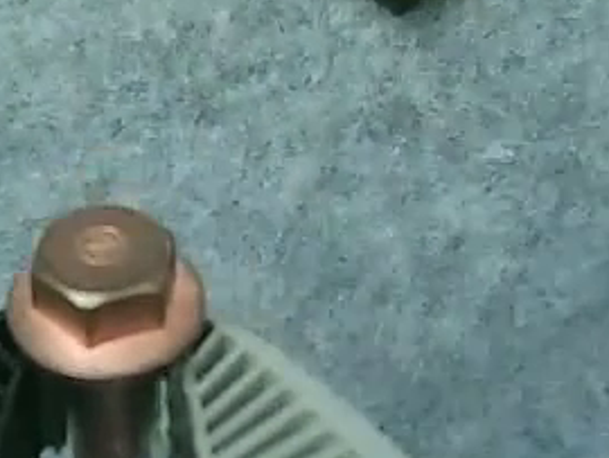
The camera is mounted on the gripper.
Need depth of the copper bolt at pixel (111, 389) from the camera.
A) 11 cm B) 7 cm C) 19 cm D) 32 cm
A
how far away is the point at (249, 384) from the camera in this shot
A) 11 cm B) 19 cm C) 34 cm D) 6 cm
A
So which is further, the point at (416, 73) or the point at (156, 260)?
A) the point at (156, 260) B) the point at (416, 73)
B
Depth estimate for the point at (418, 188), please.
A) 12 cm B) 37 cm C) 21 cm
C
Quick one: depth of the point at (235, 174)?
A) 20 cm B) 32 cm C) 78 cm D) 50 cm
A
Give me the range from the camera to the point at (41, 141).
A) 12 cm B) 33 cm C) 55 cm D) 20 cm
D
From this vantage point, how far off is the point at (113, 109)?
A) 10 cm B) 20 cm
B
